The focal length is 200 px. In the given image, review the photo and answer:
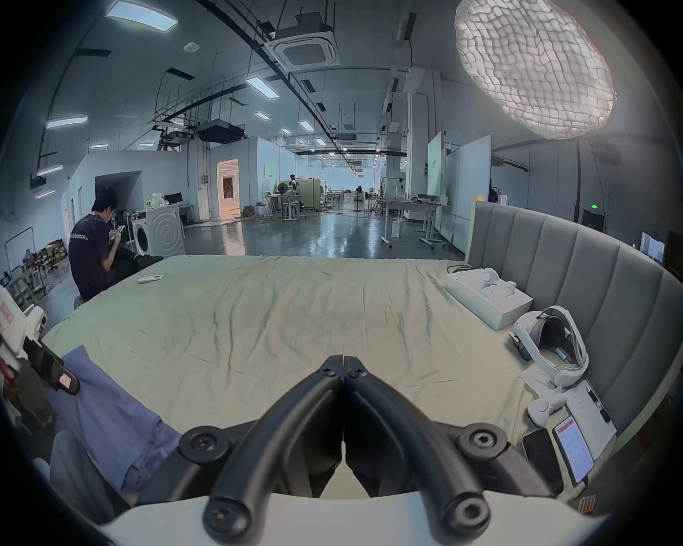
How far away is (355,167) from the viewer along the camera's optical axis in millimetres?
6580

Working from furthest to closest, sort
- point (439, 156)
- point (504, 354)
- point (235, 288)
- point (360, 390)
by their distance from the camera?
point (439, 156) → point (235, 288) → point (504, 354) → point (360, 390)

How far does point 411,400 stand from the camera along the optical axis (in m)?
0.314

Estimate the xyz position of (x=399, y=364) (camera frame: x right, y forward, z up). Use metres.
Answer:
(0.126, 0.401, -0.198)

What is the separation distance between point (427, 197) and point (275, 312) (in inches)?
137.24

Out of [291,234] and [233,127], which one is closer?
[291,234]

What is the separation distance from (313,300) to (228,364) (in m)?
0.338

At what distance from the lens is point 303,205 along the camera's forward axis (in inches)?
266.97

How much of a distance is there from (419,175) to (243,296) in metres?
6.004

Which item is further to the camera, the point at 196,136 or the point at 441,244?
the point at 196,136

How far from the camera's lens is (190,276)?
80.9 cm

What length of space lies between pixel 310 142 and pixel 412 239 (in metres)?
5.887

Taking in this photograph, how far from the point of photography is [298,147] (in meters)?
6.796

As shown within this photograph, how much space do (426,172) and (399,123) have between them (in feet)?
8.016

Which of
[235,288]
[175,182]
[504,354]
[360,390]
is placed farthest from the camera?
[175,182]

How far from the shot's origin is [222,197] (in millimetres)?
6641

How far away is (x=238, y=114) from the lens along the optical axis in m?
5.246

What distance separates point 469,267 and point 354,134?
7.568 metres

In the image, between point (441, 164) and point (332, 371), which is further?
point (441, 164)

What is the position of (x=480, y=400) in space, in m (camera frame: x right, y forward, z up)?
(0.272, 0.282, -0.248)

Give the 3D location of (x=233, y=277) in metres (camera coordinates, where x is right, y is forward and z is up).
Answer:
(-0.467, 0.799, -0.019)

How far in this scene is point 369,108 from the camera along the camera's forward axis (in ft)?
19.098

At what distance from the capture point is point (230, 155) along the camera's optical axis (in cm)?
600.9
